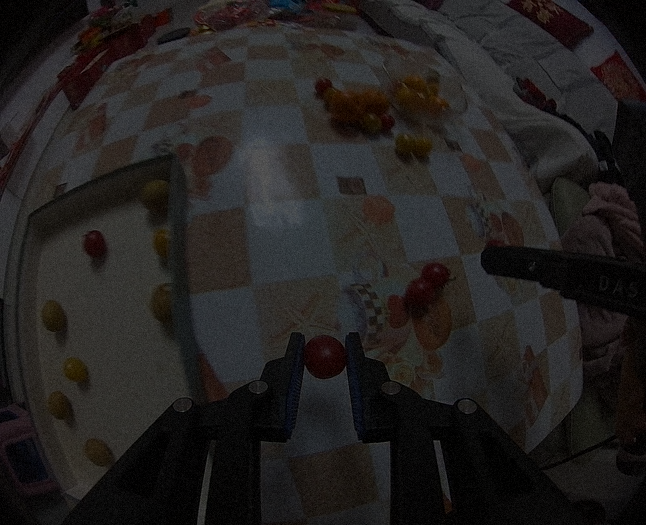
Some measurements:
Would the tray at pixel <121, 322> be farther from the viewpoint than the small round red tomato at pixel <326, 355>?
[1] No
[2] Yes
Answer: 2
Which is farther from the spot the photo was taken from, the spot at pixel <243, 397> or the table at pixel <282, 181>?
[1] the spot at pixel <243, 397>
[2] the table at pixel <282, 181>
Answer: 2
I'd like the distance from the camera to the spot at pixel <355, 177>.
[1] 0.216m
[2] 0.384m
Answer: 1
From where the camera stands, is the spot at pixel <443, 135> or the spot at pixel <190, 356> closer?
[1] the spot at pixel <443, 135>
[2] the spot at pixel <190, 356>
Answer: 2
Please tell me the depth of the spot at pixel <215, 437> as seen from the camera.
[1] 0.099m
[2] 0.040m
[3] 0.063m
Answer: 3
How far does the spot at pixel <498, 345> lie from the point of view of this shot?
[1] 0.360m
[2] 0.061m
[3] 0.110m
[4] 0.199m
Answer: 4
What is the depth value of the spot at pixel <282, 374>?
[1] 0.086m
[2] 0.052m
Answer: 1
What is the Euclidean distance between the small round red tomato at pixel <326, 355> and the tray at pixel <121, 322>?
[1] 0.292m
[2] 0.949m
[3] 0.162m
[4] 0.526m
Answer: 3
